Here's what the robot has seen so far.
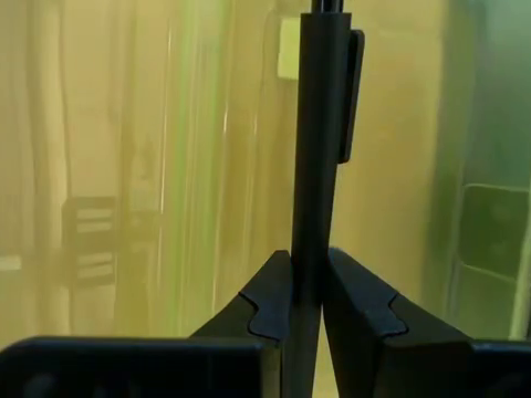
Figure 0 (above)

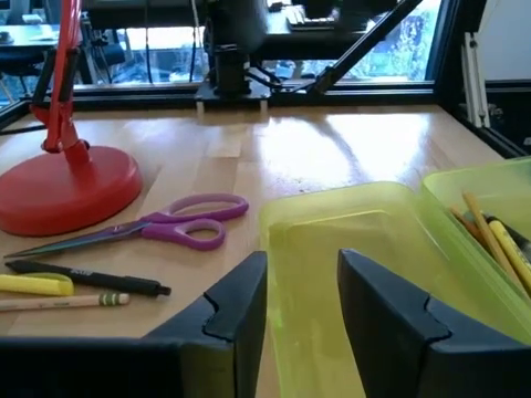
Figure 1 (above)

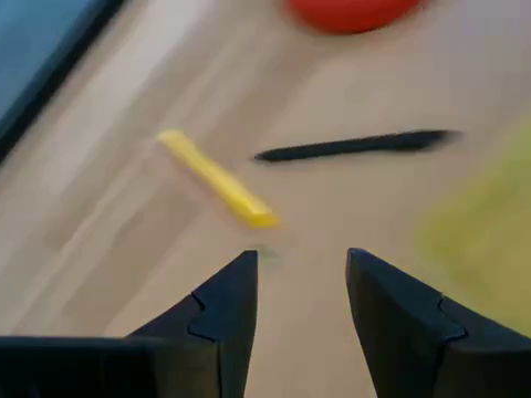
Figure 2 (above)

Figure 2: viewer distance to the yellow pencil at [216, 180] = 30.1 cm
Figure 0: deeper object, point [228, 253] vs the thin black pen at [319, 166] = point [228, 253]
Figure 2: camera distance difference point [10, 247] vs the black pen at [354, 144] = 7.8 cm
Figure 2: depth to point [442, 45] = 27.5 cm
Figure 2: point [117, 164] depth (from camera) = 33.7 cm
